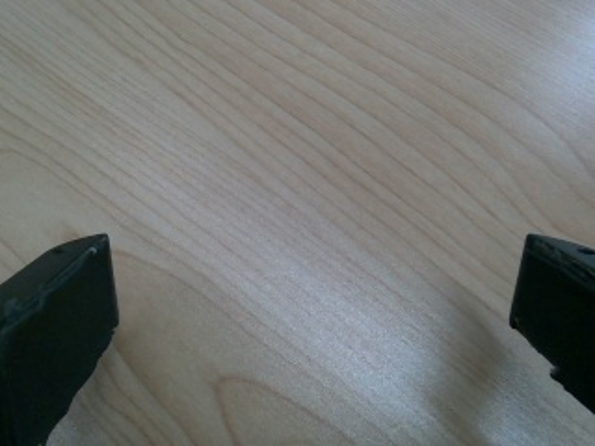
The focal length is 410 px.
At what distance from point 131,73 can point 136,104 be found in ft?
0.049

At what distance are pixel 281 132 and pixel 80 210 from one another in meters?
0.065

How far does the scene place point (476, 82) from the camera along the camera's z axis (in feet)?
0.481

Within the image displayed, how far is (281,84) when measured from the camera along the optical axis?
14.0cm

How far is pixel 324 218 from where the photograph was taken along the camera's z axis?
0.385 ft

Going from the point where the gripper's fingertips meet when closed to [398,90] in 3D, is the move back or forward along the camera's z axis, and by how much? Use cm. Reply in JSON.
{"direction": "forward", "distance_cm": 3.0}

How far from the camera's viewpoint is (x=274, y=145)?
5.03 inches

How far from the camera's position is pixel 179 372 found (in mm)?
95

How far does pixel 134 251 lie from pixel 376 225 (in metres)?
0.068

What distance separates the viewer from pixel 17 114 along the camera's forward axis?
0.126 meters

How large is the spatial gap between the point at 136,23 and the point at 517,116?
0.142m

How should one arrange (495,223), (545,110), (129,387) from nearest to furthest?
(129,387), (495,223), (545,110)

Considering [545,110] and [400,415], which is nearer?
[400,415]

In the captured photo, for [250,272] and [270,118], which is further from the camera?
[270,118]

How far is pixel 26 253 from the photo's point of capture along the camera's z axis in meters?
0.105

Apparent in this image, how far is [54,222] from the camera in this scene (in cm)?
11.0

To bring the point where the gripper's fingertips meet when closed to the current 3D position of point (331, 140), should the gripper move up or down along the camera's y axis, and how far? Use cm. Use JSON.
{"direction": "up", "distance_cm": 3.3}

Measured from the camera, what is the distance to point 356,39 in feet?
0.501

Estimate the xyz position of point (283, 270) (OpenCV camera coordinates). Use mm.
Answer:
(-4, 13, 109)

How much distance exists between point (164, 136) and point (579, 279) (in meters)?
0.112

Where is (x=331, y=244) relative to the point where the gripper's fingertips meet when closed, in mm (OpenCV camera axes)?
(7, 0, 1)

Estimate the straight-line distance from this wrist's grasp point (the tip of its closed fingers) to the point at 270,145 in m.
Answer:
0.036

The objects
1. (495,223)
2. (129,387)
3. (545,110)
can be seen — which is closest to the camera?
(129,387)

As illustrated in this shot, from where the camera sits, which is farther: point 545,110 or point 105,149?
point 545,110

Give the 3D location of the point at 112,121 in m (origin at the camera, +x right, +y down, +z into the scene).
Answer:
(-0.060, -0.033, 0.128)

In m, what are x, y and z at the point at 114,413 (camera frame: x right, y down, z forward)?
(-0.042, 0.044, 0.090)

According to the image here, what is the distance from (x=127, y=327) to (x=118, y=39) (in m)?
0.107
